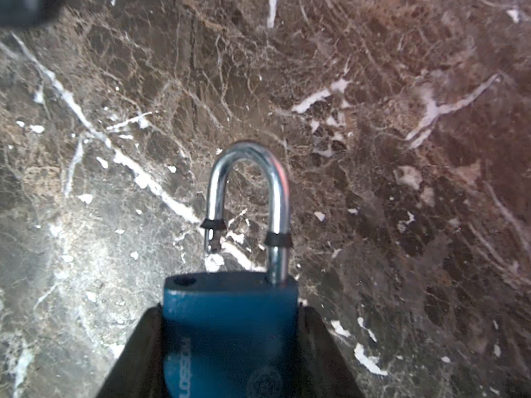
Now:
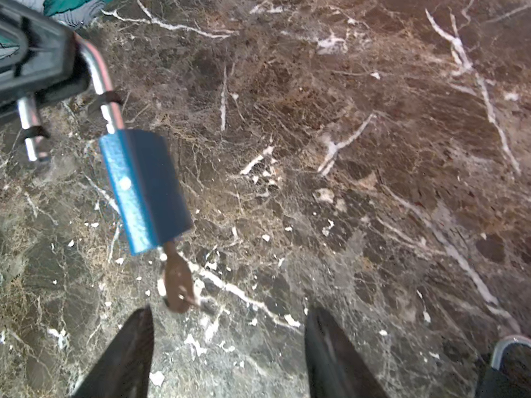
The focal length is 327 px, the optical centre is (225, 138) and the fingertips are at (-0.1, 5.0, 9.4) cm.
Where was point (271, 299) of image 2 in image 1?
[316, 298]
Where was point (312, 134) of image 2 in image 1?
[408, 79]
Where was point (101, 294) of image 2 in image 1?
[55, 242]
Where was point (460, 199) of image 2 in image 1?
out of view
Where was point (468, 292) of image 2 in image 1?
out of view
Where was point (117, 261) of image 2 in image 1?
[82, 198]
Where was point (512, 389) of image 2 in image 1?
out of view
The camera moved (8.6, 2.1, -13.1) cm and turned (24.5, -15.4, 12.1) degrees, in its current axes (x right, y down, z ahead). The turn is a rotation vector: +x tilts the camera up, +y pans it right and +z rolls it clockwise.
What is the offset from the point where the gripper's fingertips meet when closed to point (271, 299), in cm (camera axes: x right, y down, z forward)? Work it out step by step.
In image 1: (316, 298)
Lens distortion: small
With the camera's turn undone = (316, 298) rotated by (-24.5, 15.4, -12.1) degrees = (567, 540)
Disparity in x = 567 - 271 = 296 px
Pixels from centre = 567 - 225 = 342 px
Depth = (focal length · move right - pixels from centre · move ahead) / disparity = (327 · 8.6 - 342 · (-13.1)) / 296 = (2812.2 - (-4480.2)) / 296 = 7292.4 / 296 = 24.6 cm
Right of the camera ≈ 3.4 cm
Down from the camera ≈ 11.3 cm
Offset = (right, down, depth) - fingertips = (3.4, 11.3, 24.6) - (-0.1, 5.0, 9.4) = (3.5, 6.3, 15.2) cm
Between the fingers? no
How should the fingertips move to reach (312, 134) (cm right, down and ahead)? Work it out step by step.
In image 1: (408, 79)
Lens distortion: small
With the camera's turn undone = (408, 79) rotated by (-24.5, 15.4, -12.1) degrees = (539, 167)
Disparity in x = 539 - 312 = 227 px
Pixels from centre = 539 - 225 = 314 px
Depth = (focal length · move right - pixels from centre · move ahead) / disparity = (327 · 8.6 - 314 · (-13.1)) / 227 = (2812.2 - (-4113.4)) / 227 = 6925.6 / 227 = 30.5 cm
Right of the camera = (x - centre x) · depth / focal length = (312 - 225) · 30.5 / 327 = 8.1 cm
Down from the camera = (y - centre y) · depth / focal length = (134 - 138) · 30.5 / 327 = -0.4 cm
Offset = (right, down, depth) - fingertips = (8.1, -0.4, 30.5) - (-0.1, 5.0, 9.4) = (8.2, -5.4, 21.1) cm
Between the fingers? no
